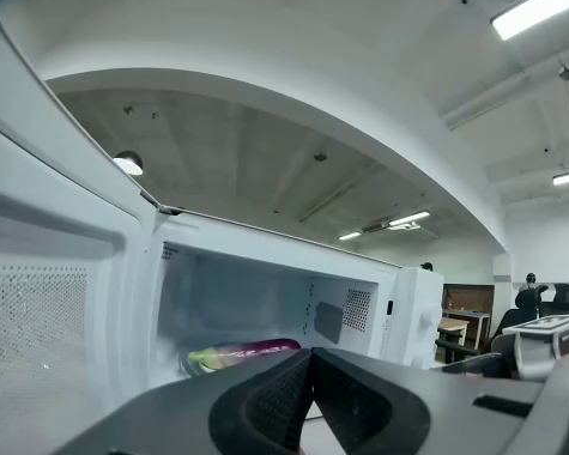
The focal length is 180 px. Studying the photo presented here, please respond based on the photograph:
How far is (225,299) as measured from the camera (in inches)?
15.81

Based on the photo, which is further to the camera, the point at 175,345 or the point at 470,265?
the point at 470,265

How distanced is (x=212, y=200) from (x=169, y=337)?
17.262ft

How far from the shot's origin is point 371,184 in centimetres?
334.4

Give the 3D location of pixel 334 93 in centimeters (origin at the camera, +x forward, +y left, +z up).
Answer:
(132.8, -38.2, 112.5)

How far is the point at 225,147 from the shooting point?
11.118ft

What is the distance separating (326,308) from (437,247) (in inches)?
195.24

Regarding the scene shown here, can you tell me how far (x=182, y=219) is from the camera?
17.3 cm

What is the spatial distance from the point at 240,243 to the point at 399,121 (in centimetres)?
211.1

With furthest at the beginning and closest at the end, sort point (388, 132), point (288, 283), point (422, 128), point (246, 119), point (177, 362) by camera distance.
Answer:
1. point (246, 119)
2. point (422, 128)
3. point (388, 132)
4. point (288, 283)
5. point (177, 362)

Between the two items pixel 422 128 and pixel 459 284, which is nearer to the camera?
pixel 422 128

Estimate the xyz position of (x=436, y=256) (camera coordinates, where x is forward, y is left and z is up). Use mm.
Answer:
(3545, -3769, -620)

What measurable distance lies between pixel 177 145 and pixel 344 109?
3.443 m

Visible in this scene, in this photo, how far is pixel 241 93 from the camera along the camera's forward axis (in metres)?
1.202

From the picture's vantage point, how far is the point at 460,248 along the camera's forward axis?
3071mm

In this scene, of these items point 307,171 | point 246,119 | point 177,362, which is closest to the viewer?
point 177,362

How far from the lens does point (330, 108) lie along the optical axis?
125.7cm

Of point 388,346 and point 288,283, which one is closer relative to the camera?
point 388,346

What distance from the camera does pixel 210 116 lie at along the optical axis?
2.719 m

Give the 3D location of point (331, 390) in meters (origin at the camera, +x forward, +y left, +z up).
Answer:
(0.068, -0.022, -0.084)

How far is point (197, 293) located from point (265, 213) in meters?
5.017

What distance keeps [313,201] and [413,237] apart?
2.989m

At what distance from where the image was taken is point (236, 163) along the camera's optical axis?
3.768m
